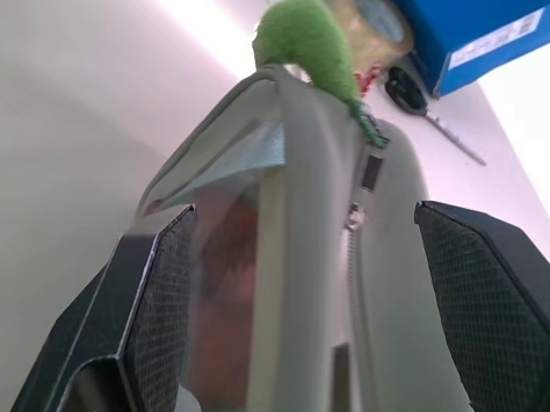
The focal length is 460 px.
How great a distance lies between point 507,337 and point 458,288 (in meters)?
0.016

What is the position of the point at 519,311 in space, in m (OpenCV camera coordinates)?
(0.034, 0.015, 0.066)

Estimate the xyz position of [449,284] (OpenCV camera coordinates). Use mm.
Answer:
(33, 15, 87)

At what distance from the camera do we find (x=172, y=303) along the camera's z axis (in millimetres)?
77

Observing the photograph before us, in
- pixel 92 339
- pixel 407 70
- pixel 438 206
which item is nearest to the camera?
pixel 92 339

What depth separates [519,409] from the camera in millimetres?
66

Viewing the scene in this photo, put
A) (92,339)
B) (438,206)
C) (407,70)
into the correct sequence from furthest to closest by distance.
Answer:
(407,70), (438,206), (92,339)

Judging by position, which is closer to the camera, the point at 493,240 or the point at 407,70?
the point at 493,240

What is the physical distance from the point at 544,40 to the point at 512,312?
647 millimetres

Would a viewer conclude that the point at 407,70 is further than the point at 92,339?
Yes

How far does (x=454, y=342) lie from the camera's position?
85 millimetres

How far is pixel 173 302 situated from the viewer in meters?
0.078

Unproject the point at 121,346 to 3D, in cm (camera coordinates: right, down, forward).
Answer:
(-2.0, 1.8, 5.9)

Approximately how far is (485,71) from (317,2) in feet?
1.633

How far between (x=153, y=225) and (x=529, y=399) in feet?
0.212

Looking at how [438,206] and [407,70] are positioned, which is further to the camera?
[407,70]

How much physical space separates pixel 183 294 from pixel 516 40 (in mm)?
592

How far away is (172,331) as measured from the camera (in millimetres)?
77

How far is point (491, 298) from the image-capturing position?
0.072 metres

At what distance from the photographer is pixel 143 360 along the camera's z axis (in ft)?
0.210

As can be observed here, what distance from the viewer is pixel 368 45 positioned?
1.569 feet

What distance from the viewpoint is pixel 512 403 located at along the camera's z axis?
0.067m

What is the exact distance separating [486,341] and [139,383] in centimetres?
5.3
